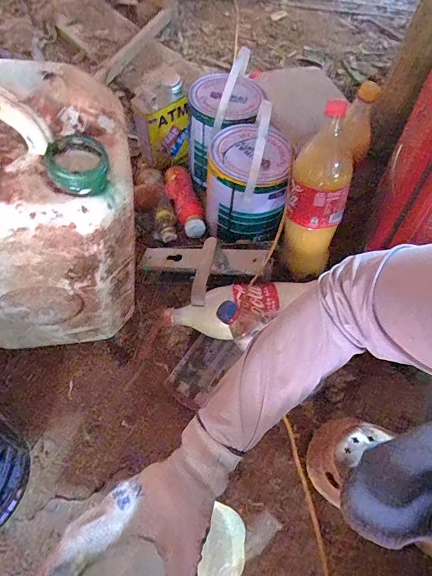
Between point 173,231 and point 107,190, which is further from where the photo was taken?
point 173,231

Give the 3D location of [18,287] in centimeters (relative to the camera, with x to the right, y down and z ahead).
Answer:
(-23.7, 0.0, 45.0)

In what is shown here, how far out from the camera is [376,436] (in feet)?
1.693

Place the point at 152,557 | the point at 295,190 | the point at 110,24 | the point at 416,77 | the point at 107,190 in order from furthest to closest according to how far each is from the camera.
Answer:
the point at 110,24
the point at 416,77
the point at 295,190
the point at 107,190
the point at 152,557

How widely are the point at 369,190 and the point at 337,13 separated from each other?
1.132 m

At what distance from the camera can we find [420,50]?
0.761 meters

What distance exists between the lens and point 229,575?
404mm

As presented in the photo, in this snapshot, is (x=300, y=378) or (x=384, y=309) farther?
(x=300, y=378)

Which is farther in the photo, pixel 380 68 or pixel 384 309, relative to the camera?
pixel 380 68

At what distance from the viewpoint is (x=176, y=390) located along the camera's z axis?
596 mm

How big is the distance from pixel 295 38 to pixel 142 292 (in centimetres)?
106.1

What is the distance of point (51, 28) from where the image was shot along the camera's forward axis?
1.142m

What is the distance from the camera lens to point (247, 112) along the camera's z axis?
28.19 inches

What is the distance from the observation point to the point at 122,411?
1.928 feet

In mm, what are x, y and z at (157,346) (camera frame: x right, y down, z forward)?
(-101, 101, 643)

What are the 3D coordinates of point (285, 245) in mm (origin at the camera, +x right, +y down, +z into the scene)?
(121, -74, 656)

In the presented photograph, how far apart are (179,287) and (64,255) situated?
0.266m

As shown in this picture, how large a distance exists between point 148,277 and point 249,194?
0.233 meters

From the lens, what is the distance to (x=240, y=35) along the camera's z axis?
123.6cm

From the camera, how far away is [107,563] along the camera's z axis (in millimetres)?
276

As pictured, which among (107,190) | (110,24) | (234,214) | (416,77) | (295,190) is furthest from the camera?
(110,24)

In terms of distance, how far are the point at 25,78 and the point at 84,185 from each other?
0.557ft

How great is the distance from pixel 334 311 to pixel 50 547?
17.97 inches
